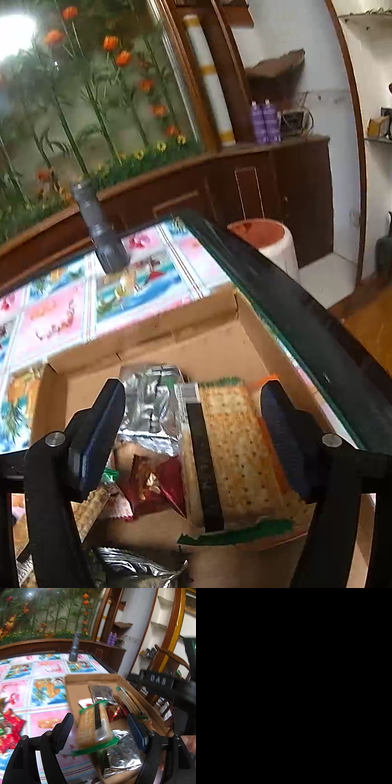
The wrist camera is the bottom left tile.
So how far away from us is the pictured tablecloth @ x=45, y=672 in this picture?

around 0.310 m

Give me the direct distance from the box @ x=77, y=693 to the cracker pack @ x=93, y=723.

around 0.145 m

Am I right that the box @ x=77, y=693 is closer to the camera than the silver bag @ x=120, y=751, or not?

no

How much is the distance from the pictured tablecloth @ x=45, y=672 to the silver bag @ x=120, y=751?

around 0.341 m

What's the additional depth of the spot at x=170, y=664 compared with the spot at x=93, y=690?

around 0.341 m

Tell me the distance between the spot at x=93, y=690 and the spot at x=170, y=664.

around 0.739 m

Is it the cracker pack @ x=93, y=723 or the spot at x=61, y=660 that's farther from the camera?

the spot at x=61, y=660

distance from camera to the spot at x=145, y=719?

around 0.186 m

